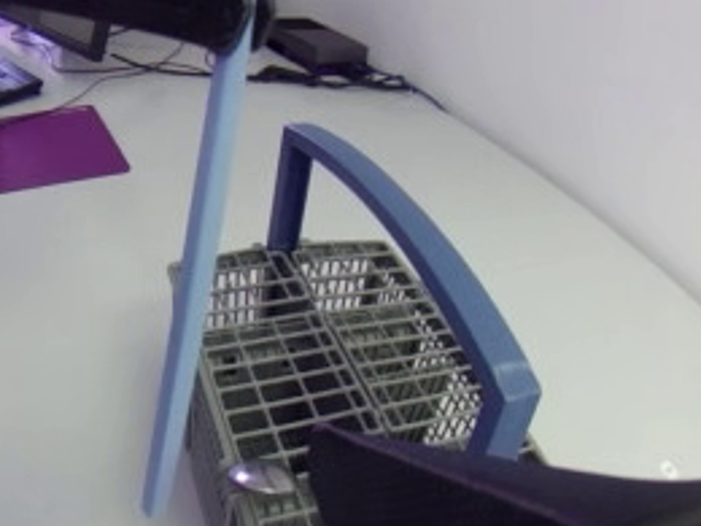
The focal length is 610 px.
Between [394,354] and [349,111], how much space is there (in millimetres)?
696

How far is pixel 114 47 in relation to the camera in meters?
1.141

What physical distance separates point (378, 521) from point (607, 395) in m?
0.489

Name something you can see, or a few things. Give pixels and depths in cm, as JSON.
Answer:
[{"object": "blue handle", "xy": [421, 271], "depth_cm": 22.3}, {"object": "basket", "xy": [349, 392], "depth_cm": 29.0}]

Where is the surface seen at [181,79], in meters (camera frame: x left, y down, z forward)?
(0.277, -0.319, 0.998)

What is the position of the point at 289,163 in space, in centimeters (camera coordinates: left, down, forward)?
(3.3, -5.5, 33.8)

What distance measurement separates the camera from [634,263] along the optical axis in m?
0.714

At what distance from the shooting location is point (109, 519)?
329 mm

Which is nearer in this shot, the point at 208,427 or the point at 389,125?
the point at 208,427

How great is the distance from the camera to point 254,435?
26.1 centimetres

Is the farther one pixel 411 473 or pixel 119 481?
pixel 119 481

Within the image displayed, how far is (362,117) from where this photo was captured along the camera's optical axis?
945 mm

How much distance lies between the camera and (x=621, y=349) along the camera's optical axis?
56.6 centimetres

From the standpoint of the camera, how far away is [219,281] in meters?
0.352

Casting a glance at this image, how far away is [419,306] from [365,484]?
0.899 ft

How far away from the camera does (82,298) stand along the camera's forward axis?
1.611 feet

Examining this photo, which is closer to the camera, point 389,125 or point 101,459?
point 101,459

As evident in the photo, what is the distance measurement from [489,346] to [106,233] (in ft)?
1.585
